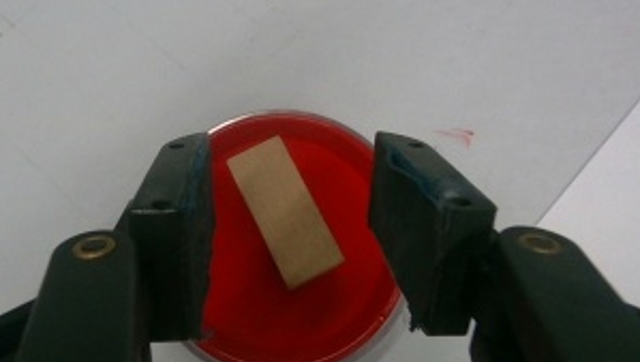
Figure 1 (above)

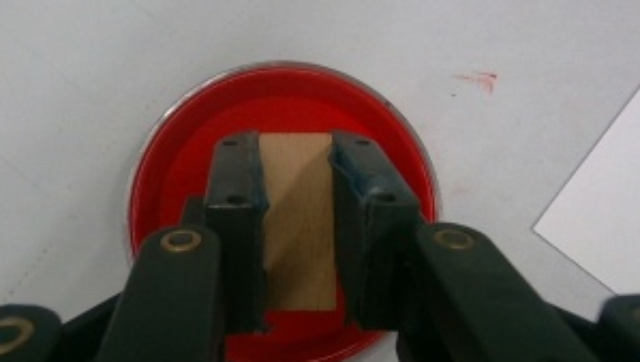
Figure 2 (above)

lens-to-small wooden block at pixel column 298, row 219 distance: 4 in.
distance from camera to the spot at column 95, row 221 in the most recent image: 5 in.
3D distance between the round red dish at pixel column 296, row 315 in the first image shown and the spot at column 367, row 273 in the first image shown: 1 in.
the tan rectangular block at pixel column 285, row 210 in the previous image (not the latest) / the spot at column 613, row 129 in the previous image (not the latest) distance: 5 in.
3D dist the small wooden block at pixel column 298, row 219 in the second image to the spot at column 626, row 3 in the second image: 5 in.
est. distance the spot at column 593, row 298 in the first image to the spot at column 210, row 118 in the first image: 5 in.
